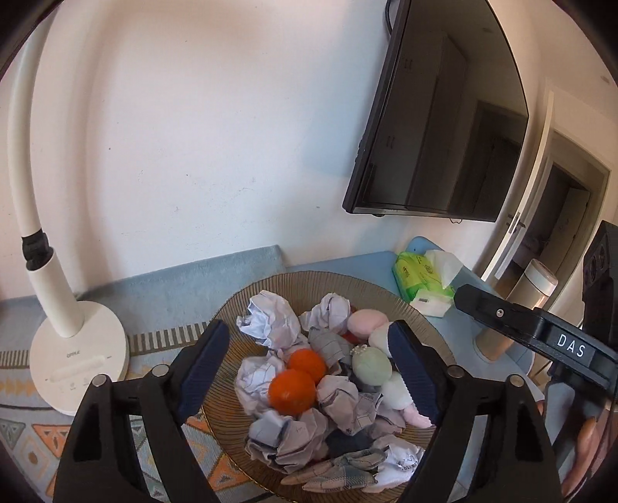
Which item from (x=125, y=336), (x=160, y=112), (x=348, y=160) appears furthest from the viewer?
(x=348, y=160)

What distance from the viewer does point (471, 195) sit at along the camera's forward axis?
465mm

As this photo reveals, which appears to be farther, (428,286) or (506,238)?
(506,238)

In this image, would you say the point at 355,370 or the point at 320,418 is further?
the point at 355,370

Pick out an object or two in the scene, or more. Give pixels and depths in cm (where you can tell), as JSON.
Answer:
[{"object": "patterned mat", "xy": [31, 430]}, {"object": "brown ribbed bowl", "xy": [228, 418], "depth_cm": 15.1}, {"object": "white desk lamp", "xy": [73, 368]}, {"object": "bottle", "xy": [536, 286]}]

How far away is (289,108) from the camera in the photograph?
0.26 meters

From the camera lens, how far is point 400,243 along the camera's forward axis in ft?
1.99

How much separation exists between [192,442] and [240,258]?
0.26 metres

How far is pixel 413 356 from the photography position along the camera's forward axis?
0.278ft

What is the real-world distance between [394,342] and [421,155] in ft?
0.93

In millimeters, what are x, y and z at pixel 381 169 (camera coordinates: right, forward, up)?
(89, 259, 106)

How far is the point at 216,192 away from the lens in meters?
0.28

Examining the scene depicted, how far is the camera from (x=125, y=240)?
0.24m

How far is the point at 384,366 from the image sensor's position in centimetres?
18.5

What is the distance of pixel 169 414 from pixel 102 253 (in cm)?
28.6

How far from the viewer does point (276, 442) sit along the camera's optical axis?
5.09 inches

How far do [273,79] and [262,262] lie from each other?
0.26 metres

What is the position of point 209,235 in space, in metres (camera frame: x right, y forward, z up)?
(-0.133, 0.305, 0.033)
